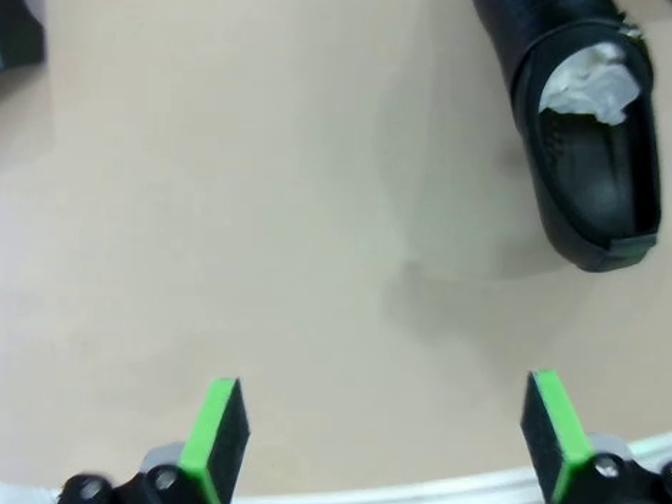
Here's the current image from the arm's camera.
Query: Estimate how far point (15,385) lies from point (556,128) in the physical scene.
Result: 532 millimeters
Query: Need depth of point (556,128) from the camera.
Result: 283 millimeters
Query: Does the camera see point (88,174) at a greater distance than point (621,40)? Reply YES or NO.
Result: YES
